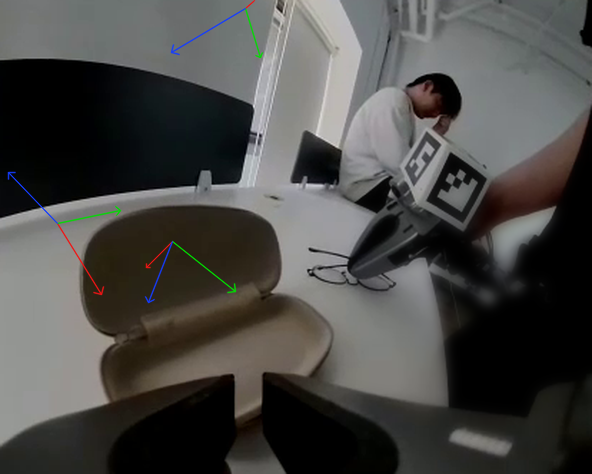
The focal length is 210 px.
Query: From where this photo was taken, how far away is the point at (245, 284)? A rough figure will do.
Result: 7 inches.
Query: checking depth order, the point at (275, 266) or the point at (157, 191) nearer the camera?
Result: The point at (275, 266).
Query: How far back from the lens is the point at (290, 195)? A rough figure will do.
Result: 32 inches.
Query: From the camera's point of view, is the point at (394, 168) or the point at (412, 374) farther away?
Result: The point at (394, 168).
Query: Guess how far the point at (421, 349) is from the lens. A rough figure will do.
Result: 9 inches.
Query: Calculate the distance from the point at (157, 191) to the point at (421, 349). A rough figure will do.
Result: 23 inches.
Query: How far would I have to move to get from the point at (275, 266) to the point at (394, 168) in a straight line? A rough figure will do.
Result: 41 inches.
